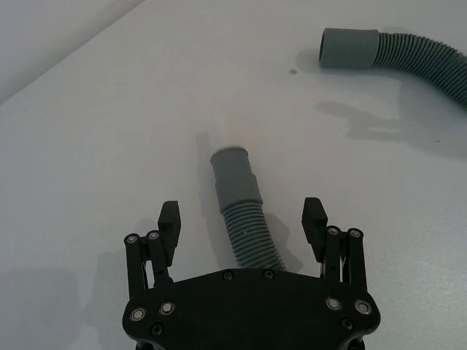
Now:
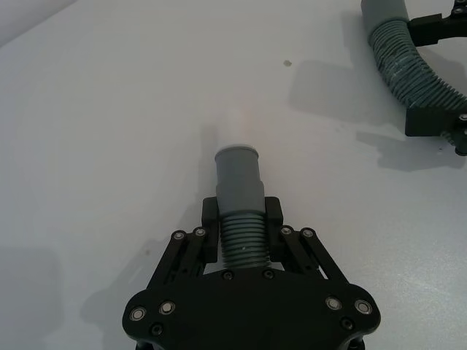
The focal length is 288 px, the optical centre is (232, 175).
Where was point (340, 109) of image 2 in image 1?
[343, 110]
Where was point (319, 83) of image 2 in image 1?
[322, 88]
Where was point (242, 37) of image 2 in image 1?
[251, 51]
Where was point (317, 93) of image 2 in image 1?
[320, 97]
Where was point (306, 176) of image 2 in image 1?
[313, 172]
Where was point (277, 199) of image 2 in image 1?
moved
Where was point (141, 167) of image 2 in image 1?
[167, 171]
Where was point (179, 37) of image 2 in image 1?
[195, 55]
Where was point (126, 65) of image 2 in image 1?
[149, 83]
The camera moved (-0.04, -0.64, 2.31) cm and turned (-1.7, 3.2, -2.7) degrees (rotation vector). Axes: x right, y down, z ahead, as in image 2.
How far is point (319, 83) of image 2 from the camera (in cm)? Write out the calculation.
In image 1: (322, 88)
Lens distortion: small
Without the rotation = (322, 88) rotated by (1.7, -3.2, 2.7) degrees = (310, 84)
Parallax in x = 310 - 319 = -9 px, too small to triangulate
Estimated depth ≈ 21.0 cm
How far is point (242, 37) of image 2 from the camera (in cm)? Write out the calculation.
In image 1: (251, 51)
Lens distortion: small
Without the rotation = (251, 51) rotated by (1.7, -3.2, 2.7) degrees = (241, 42)
Parallax in y = 42 - 37 = 5 px, too small to triangulate
Estimated depth ≈ 22.8 cm
